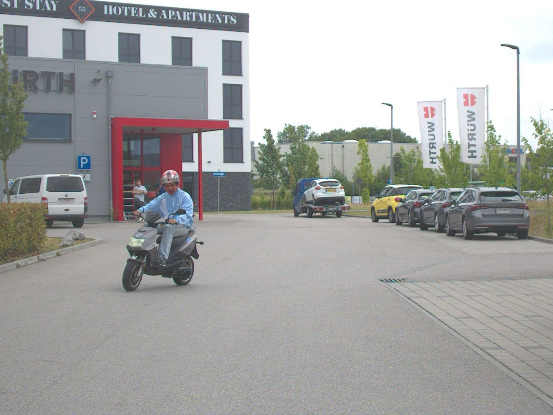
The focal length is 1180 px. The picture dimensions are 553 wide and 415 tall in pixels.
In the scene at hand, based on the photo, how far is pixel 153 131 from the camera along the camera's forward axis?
173 feet

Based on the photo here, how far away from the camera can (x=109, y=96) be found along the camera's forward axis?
4995 cm

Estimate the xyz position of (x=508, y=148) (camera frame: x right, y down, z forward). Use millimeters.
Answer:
(11149, -2813, 56800)

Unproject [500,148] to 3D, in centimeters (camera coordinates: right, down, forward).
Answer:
(1083, -283, 5710)

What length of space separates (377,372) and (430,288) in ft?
25.9

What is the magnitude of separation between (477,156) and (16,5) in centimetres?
3447

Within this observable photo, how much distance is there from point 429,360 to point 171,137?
151 feet

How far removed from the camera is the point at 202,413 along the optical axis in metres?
7.77

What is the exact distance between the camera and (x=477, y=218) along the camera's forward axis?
33186 millimetres

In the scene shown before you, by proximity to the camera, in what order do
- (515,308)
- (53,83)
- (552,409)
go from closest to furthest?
1. (552,409)
2. (515,308)
3. (53,83)

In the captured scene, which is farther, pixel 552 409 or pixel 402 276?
pixel 402 276

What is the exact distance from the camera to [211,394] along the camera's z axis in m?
8.49

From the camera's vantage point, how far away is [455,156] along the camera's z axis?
207 ft

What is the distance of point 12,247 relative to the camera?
21585 mm

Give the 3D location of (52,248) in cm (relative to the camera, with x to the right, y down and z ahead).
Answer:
(-502, 91, 2656)

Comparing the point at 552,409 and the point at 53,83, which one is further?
the point at 53,83

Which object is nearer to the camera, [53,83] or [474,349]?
[474,349]

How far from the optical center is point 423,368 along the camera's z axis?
9.82 metres

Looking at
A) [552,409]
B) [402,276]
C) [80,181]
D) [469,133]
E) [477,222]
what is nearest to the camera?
[552,409]

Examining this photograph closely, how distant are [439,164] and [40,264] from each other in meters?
47.6

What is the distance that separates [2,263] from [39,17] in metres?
60.9

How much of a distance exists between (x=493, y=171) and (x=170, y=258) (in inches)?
1648

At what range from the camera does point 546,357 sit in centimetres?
1049
